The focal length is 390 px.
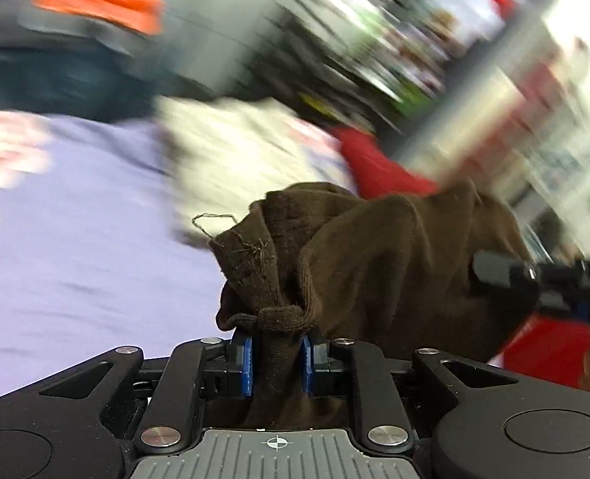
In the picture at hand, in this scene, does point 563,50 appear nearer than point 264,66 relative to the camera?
No

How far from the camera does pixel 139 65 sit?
749 millimetres

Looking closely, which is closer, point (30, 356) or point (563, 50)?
point (30, 356)

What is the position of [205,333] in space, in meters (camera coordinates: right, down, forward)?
(-0.100, 0.107, 0.420)

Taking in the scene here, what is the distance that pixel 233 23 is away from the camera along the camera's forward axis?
1341 mm

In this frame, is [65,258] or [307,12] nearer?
[65,258]

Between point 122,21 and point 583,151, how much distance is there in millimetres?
3486

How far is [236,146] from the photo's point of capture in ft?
1.829

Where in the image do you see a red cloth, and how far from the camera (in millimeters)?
[378, 169], 685 millimeters

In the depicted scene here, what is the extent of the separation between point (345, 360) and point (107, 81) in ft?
2.771

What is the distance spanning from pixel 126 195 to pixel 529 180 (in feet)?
10.057

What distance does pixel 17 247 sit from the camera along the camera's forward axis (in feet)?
1.087

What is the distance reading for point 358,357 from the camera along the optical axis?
9.4cm

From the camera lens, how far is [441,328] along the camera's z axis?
188 millimetres

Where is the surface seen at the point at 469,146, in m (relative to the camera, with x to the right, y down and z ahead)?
(1.112, -0.580, 2.229)

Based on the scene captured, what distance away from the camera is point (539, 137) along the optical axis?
8.107ft

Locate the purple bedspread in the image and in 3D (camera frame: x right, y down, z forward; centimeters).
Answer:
(0,252), at (-30.3, 1.6, 31.4)

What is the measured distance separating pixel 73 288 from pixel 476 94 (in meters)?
2.230

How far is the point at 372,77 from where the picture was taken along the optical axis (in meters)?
1.169

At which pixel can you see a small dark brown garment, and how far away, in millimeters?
[373,273], 173 millimeters
